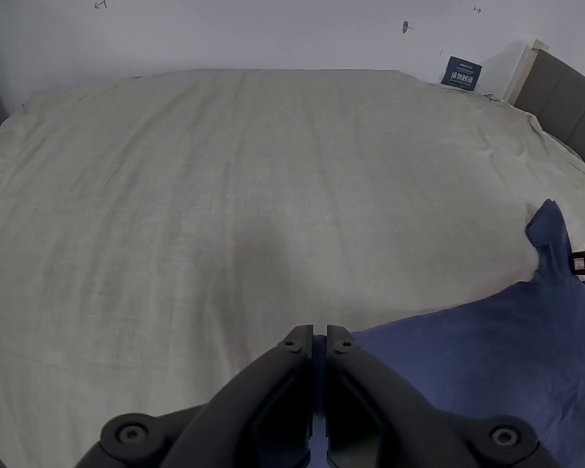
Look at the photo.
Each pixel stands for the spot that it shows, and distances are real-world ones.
measured distance the point at (404,385) to the point at (376,104): 62.2 cm
straight-line distance the point at (259,353) to the point at (114,149): 42.4 cm
farther from viewpoint the point at (526,60) vs the point at (114,149): The point at (526,60)
the point at (458,149) vs the point at (135,337) depth delta: 24.1 cm
